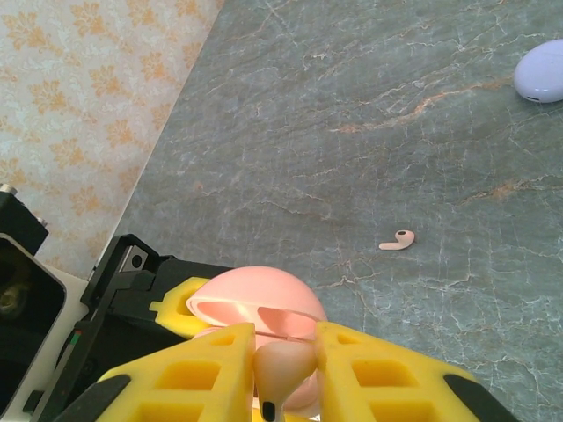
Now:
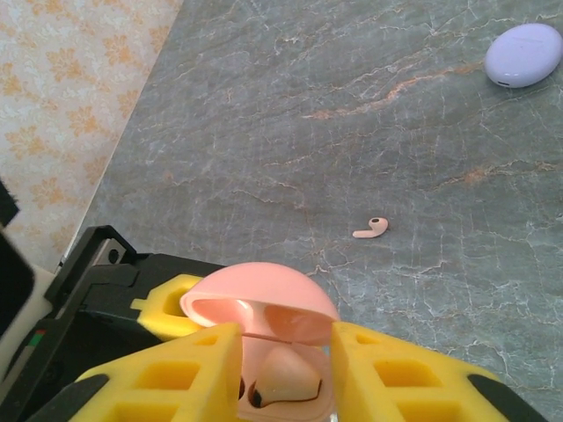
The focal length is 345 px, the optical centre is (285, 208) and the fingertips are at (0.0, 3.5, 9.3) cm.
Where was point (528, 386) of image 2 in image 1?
[560, 405]
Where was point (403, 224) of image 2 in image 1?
[430, 237]
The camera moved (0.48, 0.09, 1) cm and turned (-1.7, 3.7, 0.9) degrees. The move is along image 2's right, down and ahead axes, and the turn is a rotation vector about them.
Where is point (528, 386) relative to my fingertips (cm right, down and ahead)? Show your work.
Match in image 1: (560, 405)
Lens distortion: small
Corrected for the turn = (560, 405) rotated by (1.7, -3.7, -0.9) degrees = (524, 379)
Disparity in y = 379 - 386 = -7 px, too small to triangulate
Estimated depth ≈ 21.6 cm
Right of the camera ≈ 15.4 cm
Down from the camera ≈ 11.3 cm
Offset = (right, down, depth) - fingertips = (15.4, 11.3, 21.6) - (0.0, 3.5, 9.3) = (15.4, 7.8, 12.3) cm
Would the fingertips close on that exact spot? no
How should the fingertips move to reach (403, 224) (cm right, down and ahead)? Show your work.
Match in image 1: (430, 237)
Lens distortion: small
Corrected for the turn = (430, 237) rotated by (1.7, -3.7, -0.9) degrees = (405, 224)
Disparity in x = 405 - 403 = 2 px, too small to triangulate
Estimated depth ≈ 28.8 cm
Right of the camera = (x - centre x) · depth / focal length = (403 - 285) · 28.8 / 345 = 9.9 cm
Down from the camera = (y - centre y) · depth / focal length = (224 - 208) · 28.8 / 345 = 1.3 cm
Offset = (right, down, depth) - fingertips = (9.9, 1.3, 28.8) - (0.0, 3.5, 9.3) = (9.9, -2.2, 19.5) cm
Would the fingertips close on that exact spot? no
